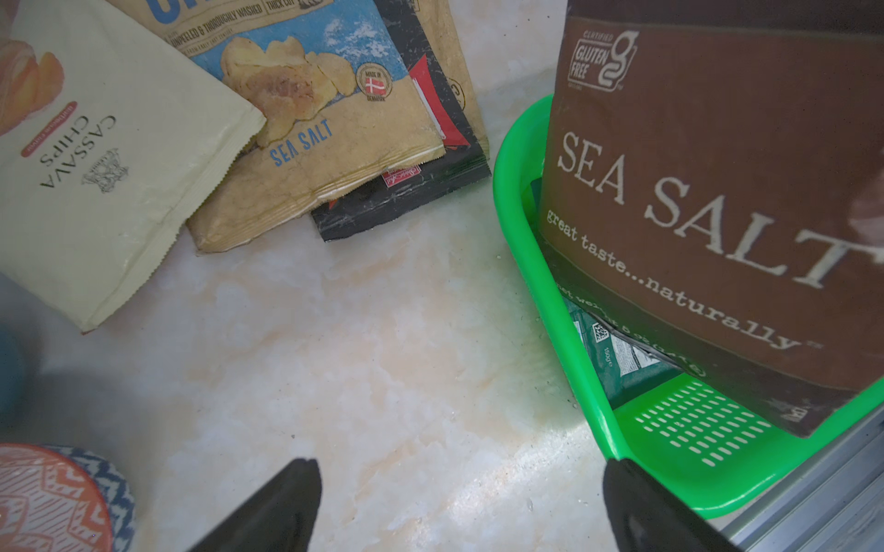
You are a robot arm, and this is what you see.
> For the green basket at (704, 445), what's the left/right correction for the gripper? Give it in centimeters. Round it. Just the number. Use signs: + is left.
-17
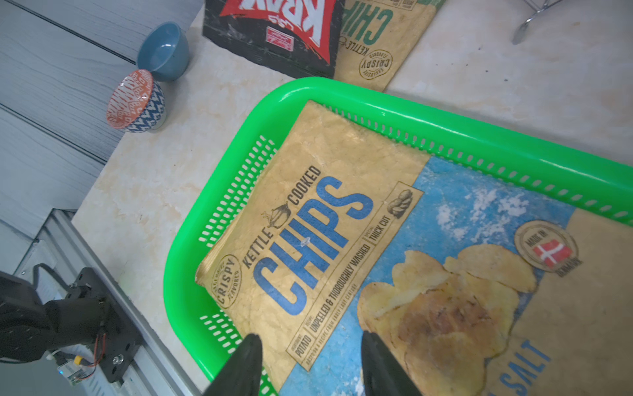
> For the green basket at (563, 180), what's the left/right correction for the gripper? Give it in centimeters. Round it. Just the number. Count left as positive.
-16
